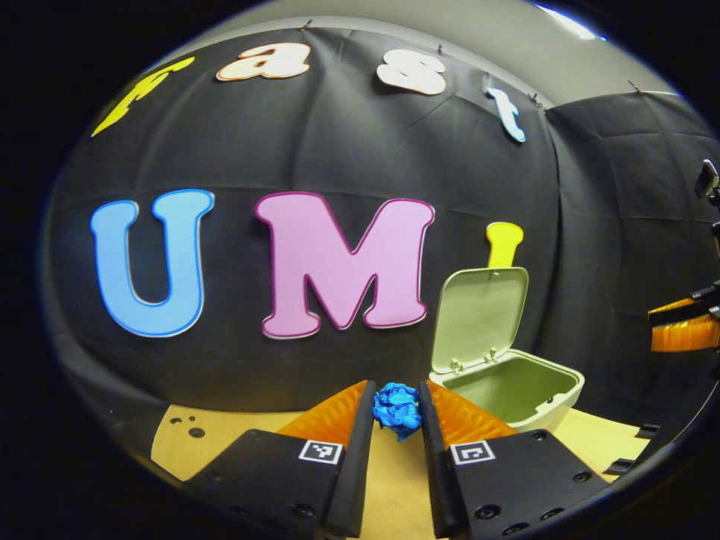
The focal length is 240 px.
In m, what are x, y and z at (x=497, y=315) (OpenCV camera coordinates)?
(0.226, 0.086, 0.344)

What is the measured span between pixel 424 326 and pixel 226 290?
0.422 meters

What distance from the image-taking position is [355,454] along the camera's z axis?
0.063 metres

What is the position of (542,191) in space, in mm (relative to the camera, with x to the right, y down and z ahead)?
(588, -306, 584)

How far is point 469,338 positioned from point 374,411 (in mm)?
290

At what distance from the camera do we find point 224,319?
0.398 m

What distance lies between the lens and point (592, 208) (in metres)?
0.553

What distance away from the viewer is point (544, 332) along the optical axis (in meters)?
0.675

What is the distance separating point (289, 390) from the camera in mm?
472

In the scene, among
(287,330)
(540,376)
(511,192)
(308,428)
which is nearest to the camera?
(308,428)

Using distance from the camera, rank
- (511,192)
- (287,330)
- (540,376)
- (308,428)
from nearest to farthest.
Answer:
(308,428) → (540,376) → (287,330) → (511,192)

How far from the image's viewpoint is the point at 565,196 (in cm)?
63.6

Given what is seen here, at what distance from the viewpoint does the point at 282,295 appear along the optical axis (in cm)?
42.0

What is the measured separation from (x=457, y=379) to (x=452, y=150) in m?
0.555

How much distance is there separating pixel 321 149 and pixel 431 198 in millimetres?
254

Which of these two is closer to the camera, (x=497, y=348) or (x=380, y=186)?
(x=497, y=348)

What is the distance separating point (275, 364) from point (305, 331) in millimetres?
115

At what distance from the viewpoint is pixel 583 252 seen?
588mm

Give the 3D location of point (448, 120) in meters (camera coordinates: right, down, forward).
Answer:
(0.201, -0.430, 0.461)

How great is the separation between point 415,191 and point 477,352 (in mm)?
371

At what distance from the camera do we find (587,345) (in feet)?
1.760

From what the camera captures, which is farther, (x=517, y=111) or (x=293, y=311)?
(x=517, y=111)

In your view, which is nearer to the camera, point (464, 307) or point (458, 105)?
point (464, 307)
